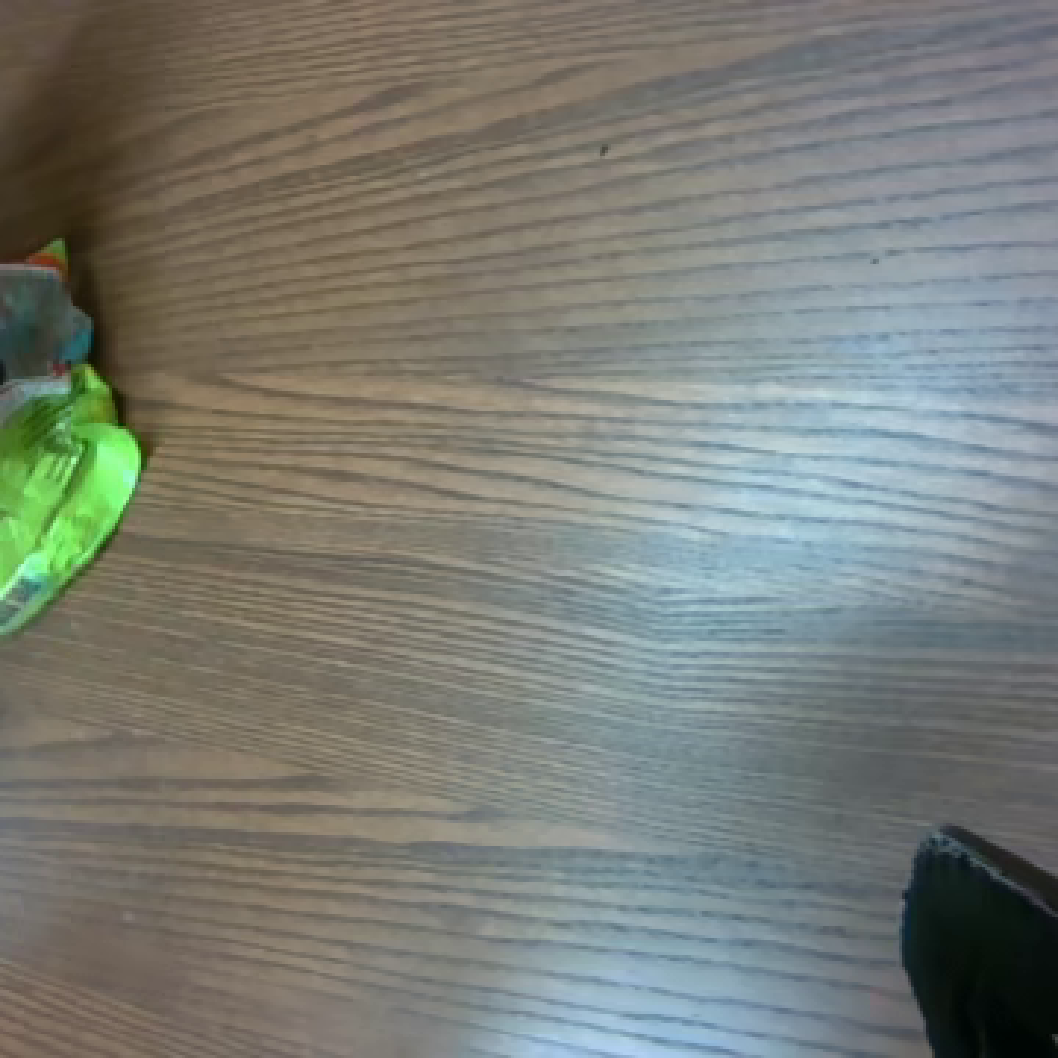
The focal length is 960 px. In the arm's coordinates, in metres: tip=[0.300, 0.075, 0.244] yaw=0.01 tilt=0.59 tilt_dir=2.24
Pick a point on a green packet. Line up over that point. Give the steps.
Green packet: at (39, 454)
Going straight down, the gripper lands at: (720, 644)
Offset right in the picture ≈ -0.273 m
Offset up in the picture ≈ 0.072 m
Picture right, in the arm's axes = (cos(yaw), sin(yaw)) = (cos(0.01), sin(0.01)) = (1.000, 0.010)
Picture up, in the arm's axes = (-sin(yaw), cos(yaw)) = (-0.010, 1.000)
Move = offset right · picture right + offset up · picture up = -0.273 · (1.000, 0.010) + 0.072 · (-0.010, 1.000) = (-0.274, 0.069) m
Target = tip + move = (0.300, 0.075) + (-0.274, 0.069) = (0.026, 0.144) m
Length of the move = √((-0.274)² + 0.069²) = 0.283 m
Already lined up (within 0.02 m)? 0.283 ≥ 0.02, so no
